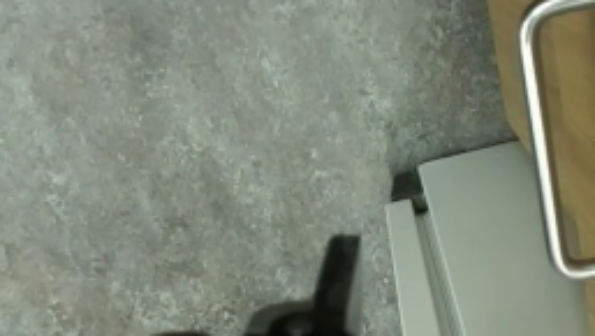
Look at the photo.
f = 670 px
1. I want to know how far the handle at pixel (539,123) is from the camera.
21.2 centimeters
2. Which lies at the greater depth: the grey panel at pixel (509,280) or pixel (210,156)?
pixel (210,156)
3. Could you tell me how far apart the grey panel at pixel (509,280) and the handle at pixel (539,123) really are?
49.4 centimeters
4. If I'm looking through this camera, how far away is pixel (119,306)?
118.5 centimeters
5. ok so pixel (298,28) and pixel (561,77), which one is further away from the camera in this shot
pixel (298,28)
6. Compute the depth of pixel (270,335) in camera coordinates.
11.6 centimeters
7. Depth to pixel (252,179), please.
107.7 centimeters
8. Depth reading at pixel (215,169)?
107.8 centimeters
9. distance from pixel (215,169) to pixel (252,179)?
5.7 centimeters
